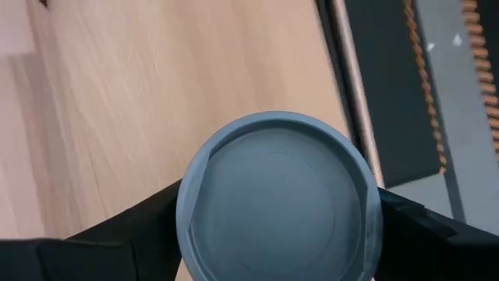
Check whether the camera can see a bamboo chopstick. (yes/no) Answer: no
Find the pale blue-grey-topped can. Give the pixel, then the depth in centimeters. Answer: (277, 196), 8.7 centimetres
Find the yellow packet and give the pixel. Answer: I don't see any yellow packet in this image.
